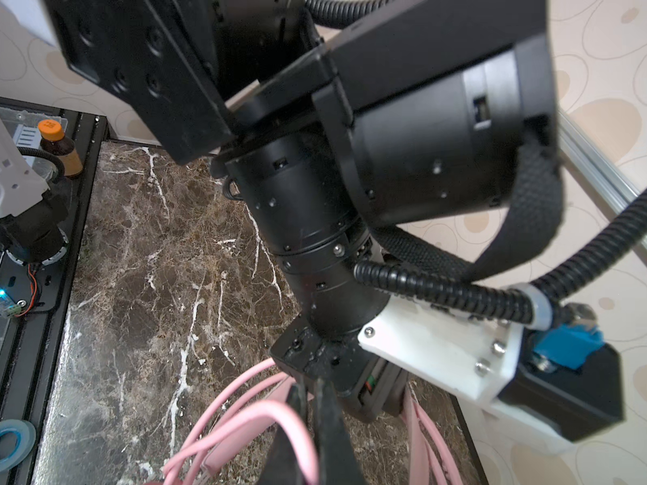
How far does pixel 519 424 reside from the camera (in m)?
0.115

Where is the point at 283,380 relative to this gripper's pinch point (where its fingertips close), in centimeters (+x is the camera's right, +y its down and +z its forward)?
(-2.5, 4.8, 11.1)

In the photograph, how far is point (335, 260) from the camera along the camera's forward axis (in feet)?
0.429

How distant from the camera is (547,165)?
0.070 metres

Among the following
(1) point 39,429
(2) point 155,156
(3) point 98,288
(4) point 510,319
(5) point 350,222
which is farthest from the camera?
(2) point 155,156

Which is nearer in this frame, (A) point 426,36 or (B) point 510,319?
(A) point 426,36

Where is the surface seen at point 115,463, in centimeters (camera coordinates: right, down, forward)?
(-27.3, 27.1, 34.5)

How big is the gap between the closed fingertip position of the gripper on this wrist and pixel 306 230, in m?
0.062

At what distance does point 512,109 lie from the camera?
68 mm

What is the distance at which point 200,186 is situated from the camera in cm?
60.2

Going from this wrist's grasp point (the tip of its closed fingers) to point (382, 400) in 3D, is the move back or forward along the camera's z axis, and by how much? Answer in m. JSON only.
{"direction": "forward", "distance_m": 0.047}

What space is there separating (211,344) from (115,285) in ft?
0.604

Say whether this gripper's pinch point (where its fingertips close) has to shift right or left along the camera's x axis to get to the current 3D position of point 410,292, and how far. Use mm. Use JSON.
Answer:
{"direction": "right", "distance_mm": 37}

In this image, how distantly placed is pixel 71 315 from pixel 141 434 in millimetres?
198

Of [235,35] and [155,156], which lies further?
[155,156]

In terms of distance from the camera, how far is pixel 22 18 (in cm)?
8.6

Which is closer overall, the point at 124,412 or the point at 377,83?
the point at 377,83

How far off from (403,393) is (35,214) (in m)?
0.454

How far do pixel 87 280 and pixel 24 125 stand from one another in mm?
335

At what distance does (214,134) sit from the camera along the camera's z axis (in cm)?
8.9

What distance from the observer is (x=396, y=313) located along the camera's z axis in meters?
0.145

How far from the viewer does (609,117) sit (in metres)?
0.442

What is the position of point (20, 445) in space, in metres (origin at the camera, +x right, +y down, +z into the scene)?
(-0.357, 0.224, 0.305)

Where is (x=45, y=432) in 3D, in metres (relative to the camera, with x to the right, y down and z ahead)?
(-0.353, 0.226, 0.331)

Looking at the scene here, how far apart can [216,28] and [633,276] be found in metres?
0.603

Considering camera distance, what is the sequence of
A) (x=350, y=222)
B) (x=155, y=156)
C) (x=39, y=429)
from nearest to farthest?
(x=350, y=222) < (x=39, y=429) < (x=155, y=156)

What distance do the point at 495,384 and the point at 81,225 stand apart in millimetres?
608
